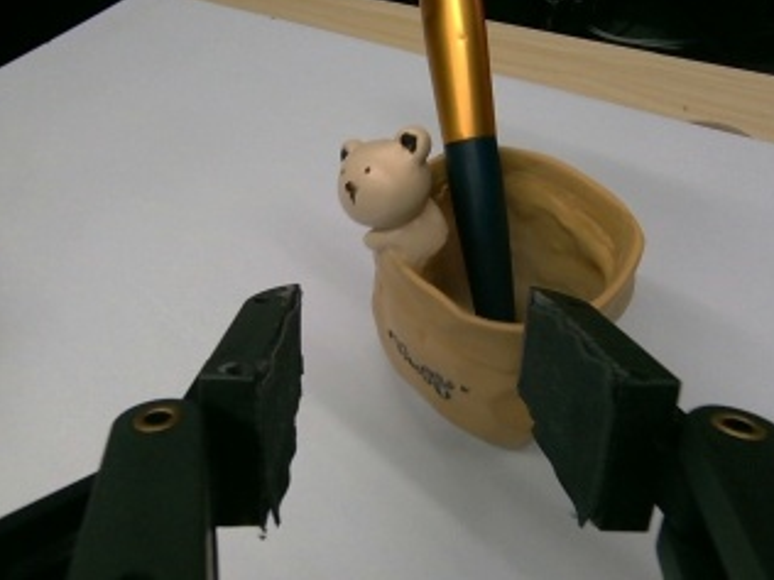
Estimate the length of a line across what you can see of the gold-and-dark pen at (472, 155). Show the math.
Physical size ≈ 1.6 cm
Endpoints: (445, 159), (499, 152)
Size in pixels = √((499 − 445)² + (159 − 152)²) = 54 px
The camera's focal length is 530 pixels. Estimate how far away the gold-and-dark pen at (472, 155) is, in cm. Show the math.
Depth = focal length × physical size / size in pixels = 530 × 1.6 / 54 = 15.7 cm
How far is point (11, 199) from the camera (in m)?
0.356
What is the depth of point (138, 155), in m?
0.358
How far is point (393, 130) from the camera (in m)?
0.318
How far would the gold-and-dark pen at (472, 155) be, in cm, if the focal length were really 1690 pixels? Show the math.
Depth = focal length × physical size / size in pixels = 1690 × 1.6 / 54 = 50.1 cm
